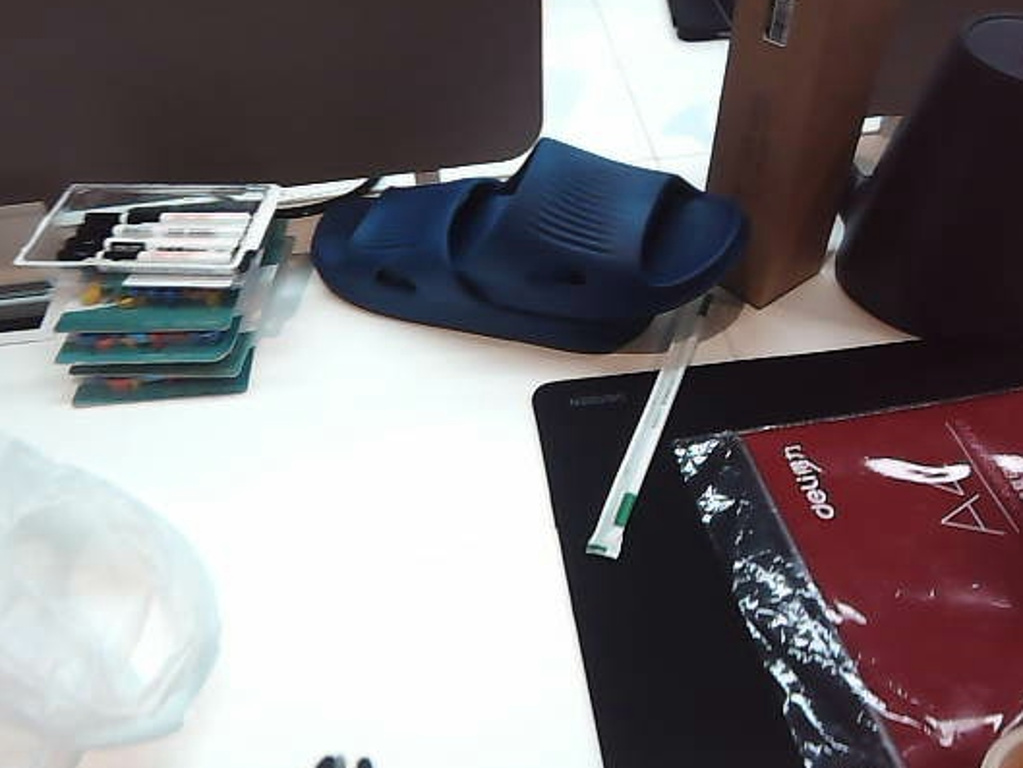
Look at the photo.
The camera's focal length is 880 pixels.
### Width across the navy foam slipper located at 540,240, please. Report lengths in millimeters. Reply in plain English.
Around 137 mm, I'd say.

### What's the camera's distance to the black mat located at 677,614? Report lengths in millimeters. Reply in plain English.
Looks like 473 mm.

### Kindly provide the distance between the black mat located at 677,614 and the navy foam slipper located at 540,240. Report lengths in millimeters. Reply in plain English.
That's roughly 250 mm.

